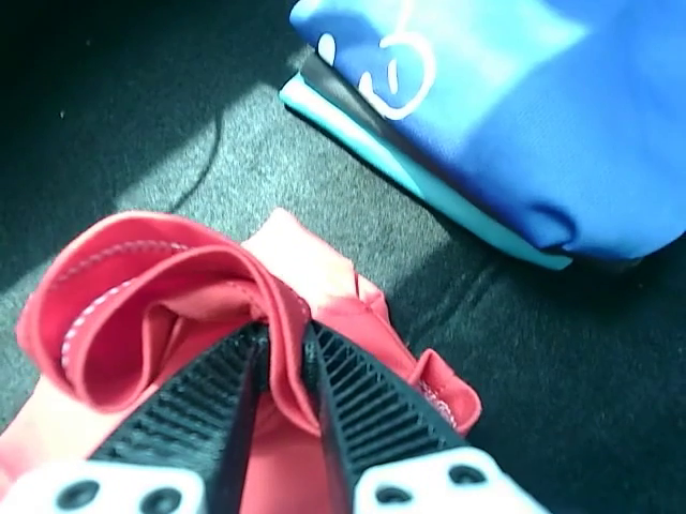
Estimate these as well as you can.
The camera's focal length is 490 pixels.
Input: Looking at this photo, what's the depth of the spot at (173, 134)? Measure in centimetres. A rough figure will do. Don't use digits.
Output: twenty-one centimetres
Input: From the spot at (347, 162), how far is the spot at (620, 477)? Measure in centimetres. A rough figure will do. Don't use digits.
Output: sixteen centimetres
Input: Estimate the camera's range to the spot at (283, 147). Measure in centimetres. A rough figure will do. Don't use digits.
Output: twenty-one centimetres
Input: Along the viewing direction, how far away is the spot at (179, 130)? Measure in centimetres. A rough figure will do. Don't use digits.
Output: twenty-one centimetres
